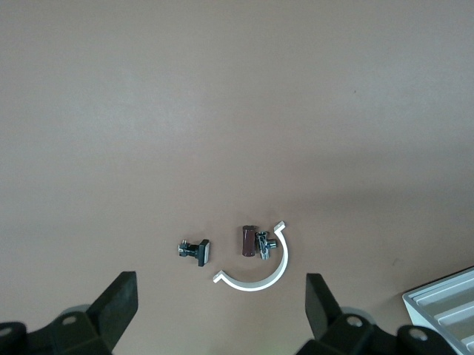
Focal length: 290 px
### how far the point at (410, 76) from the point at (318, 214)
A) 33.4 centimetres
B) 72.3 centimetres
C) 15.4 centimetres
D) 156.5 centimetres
A) 33.4 centimetres

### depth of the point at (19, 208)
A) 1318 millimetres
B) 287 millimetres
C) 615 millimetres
C) 615 millimetres

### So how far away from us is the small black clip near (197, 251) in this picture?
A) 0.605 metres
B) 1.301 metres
A) 0.605 metres

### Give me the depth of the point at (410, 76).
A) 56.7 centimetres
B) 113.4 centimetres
A) 56.7 centimetres

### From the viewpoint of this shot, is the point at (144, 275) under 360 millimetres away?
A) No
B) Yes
A) No

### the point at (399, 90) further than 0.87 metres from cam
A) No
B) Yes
A) No

